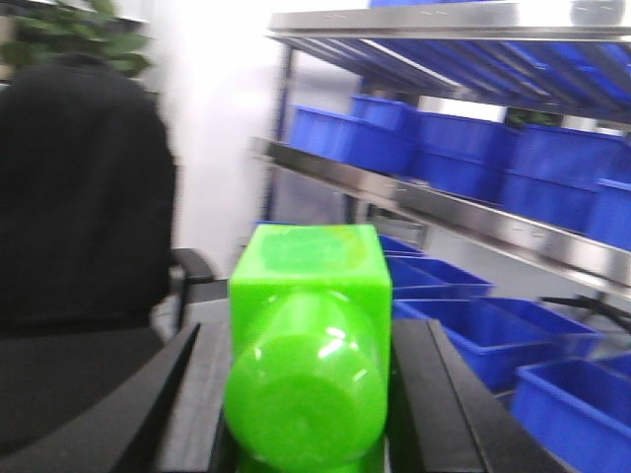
(1) Is the large blue crate @ (349, 140) or is the blue bin @ (573, 403) the farther one from the camera?
Solution: The large blue crate is further away.
(2) What's the large blue crate @ (349, 140)'s width?
Solution: About 0.16 metres across.
(3) Can you estimate how long the large blue crate @ (349, 140) is?
Solution: I'd put the large blue crate @ (349, 140) at 0.53 metres.
